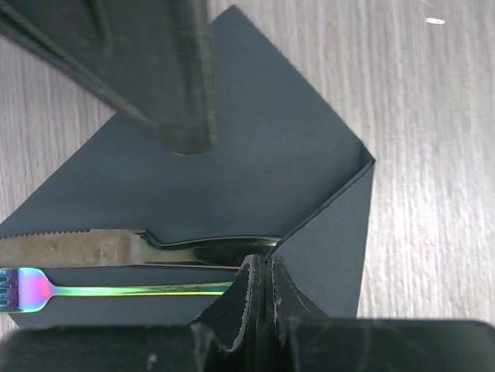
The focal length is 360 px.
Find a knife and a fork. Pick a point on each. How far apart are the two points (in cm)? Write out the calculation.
Knife: at (111, 248), depth ~ 18.8 cm
Fork: at (7, 290), depth ~ 19.0 cm
Offset in the image plane ~ 6.1 cm
Depth offset = 19.0 - 18.8 = 0.2 cm
Total distance = sqrt(offset in the image plane**2 + depth offset**2) = sqrt(6.1**2 + 0.2**2) = 6.1 cm
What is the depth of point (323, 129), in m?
0.18
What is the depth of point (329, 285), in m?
0.18
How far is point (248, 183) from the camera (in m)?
0.18
